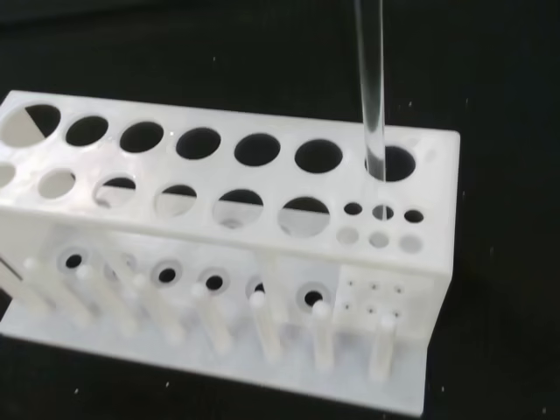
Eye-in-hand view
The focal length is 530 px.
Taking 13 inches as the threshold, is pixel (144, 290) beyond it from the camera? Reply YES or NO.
NO

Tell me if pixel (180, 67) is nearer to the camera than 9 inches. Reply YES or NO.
NO

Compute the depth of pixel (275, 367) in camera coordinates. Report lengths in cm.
About 27.0 centimeters

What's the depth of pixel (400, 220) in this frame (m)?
About 0.214 meters

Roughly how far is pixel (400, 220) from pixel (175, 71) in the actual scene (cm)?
About 25.7 centimeters

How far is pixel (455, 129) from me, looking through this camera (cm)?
About 35.1 centimeters

